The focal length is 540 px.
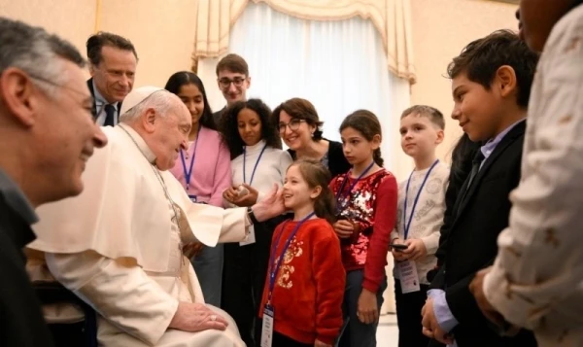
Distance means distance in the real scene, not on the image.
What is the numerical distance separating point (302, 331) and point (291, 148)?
123 centimetres

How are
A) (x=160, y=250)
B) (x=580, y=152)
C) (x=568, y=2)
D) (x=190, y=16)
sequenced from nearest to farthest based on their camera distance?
(x=580, y=152), (x=568, y=2), (x=160, y=250), (x=190, y=16)

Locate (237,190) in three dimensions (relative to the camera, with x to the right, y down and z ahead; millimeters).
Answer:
(-298, 97, 2977)

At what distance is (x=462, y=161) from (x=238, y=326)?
1.69 metres

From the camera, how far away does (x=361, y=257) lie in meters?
2.88

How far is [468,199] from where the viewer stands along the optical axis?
59.6 inches

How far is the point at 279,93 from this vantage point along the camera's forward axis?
6.21 m

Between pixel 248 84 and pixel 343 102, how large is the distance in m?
2.81

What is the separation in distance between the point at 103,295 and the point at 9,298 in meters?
1.00

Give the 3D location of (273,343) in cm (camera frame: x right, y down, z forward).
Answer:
(-9, 82, 261)

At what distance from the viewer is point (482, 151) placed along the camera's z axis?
168cm

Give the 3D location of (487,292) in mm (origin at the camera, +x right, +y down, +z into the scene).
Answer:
(337, 204, 925)

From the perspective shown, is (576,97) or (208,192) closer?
(576,97)

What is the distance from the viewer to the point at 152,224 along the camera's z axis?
207 cm

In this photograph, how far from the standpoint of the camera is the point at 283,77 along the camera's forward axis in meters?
6.27

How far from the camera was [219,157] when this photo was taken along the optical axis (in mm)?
3266

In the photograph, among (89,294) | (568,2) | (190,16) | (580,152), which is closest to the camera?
(580,152)

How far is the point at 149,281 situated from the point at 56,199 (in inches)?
26.4

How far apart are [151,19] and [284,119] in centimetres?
338

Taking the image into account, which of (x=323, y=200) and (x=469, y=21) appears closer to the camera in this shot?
(x=323, y=200)

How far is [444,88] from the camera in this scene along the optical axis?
22.0 feet

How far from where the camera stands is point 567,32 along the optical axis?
79 cm
